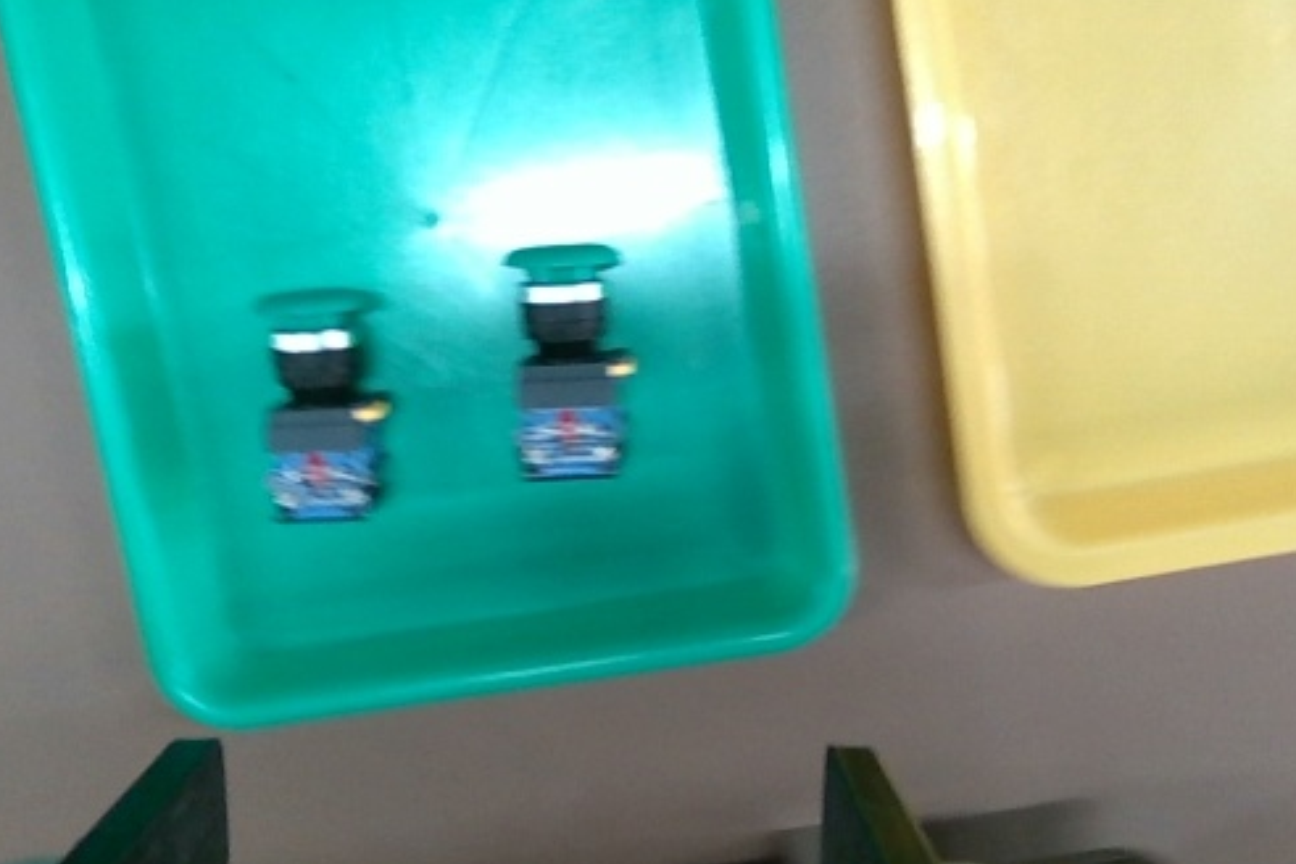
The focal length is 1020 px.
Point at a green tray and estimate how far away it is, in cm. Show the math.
Position in the image: (351, 27)
Endpoints: (55, 255), (788, 151)
Size in pixels = √((788 - 55)² + (255 - 151)²) = 740 px
Real size ≈ 24.9 cm
Distance = focal length × real size / size in pixels = 1020 × 24.9 / 740 = 34.3 cm
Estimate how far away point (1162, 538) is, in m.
0.345
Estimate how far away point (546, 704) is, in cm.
38.7
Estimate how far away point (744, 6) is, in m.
0.327
